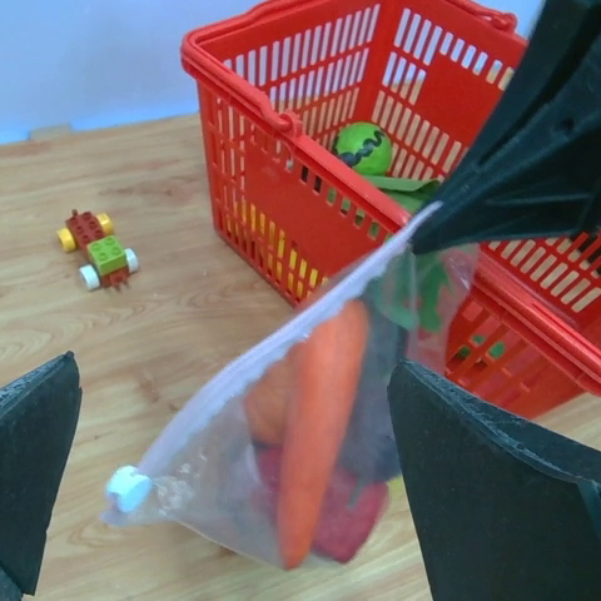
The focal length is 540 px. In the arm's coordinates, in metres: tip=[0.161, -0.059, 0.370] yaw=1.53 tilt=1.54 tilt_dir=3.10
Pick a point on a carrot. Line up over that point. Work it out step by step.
Carrot: pixel (328, 356)
Going straight down, the gripper lands at: (206, 594)
Error right in the image ~ 0.049 m
Error up in the image ~ 0.058 m
Image right, in the arm's axes = (cos(yaw), sin(yaw)) = (cos(1.53), sin(1.53)) = (0.041, 0.999)
Image up, in the arm's axes = (-sin(yaw), cos(yaw)) = (-0.999, 0.041)
Move = error right * image right + error up * image up = 0.049 * (0.041, 0.999) + 0.058 * (-0.999, 0.041) = (-0.056, 0.051) m
Target = tip + move = (0.161, -0.059) + (-0.056, 0.051) = (0.105, -0.008) m
Distance to move = sqrt((-0.056)**2 + 0.051**2) = 0.076 m
Lined up before moving (within 0.02 m)? 0.076 >= 0.02, so no
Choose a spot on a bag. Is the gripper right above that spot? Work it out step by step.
Bag: pixel (294, 456)
Going straight down, the gripper lands at: (206, 594)
Error right in the image ~ 0.035 m
Error up in the image ~ 0.022 m
Image right, in the arm's axes = (cos(yaw), sin(yaw)) = (cos(1.53), sin(1.53)) = (0.041, 0.999)
Image up, in the arm's axes = (-sin(yaw), cos(yaw)) = (-0.999, 0.041)
Move = error right * image right + error up * image up = 0.035 * (0.041, 0.999) + 0.022 * (-0.999, 0.041) = (-0.021, 0.036) m
Target = tip + move = (0.161, -0.059) + (-0.021, 0.036) = (0.140, -0.023) m
Distance to move = sqrt((-0.021)**2 + 0.036**2) = 0.042 m
Lined up (within 0.02 m)? 0.042 >= 0.02, so no
